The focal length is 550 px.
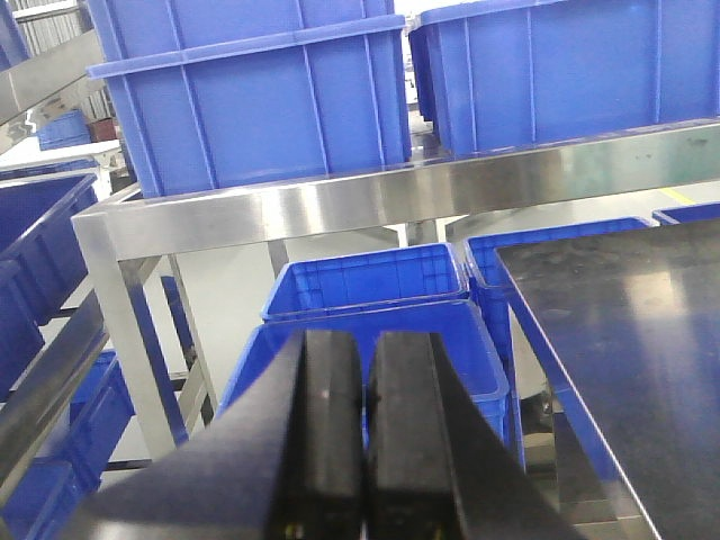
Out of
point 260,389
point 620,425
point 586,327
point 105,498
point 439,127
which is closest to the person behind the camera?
point 105,498

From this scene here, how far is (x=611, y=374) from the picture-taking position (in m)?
0.369

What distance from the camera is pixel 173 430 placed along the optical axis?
70.3 centimetres

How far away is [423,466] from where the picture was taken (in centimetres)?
7.7

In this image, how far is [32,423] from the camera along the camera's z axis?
2.738ft

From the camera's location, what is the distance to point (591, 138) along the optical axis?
585mm

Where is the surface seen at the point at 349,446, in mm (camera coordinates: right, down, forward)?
(0, 31, 87)

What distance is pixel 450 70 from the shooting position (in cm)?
60.9

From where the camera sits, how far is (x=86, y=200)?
1176 mm

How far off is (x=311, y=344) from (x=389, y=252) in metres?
1.257

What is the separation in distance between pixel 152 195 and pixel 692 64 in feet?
2.022

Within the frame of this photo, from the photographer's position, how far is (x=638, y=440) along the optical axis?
1.014ft

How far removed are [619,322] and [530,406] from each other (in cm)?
25.3

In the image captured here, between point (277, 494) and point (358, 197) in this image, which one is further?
point (358, 197)

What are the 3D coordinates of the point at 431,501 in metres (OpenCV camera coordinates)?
(0.011, 0.033, 0.073)

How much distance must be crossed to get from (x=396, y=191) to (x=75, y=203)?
83.2 centimetres

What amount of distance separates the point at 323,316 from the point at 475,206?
549 millimetres

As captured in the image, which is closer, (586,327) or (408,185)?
(586,327)

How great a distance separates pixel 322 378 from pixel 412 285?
1.301m

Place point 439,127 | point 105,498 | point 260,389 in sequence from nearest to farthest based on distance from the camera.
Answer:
point 105,498
point 260,389
point 439,127

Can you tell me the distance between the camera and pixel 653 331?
0.408 m

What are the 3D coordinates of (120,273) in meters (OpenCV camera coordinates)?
(-0.257, 0.032, 0.630)

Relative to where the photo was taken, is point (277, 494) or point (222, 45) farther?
point (222, 45)
